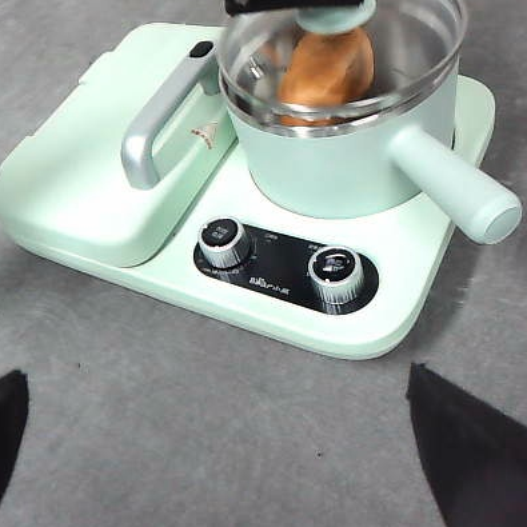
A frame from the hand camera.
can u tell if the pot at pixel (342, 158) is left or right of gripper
right
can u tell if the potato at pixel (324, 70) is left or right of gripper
right
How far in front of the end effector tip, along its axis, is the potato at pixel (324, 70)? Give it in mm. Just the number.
314
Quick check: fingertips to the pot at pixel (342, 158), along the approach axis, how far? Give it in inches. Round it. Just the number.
10
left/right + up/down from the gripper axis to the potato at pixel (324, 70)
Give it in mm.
right by 72, then up by 35
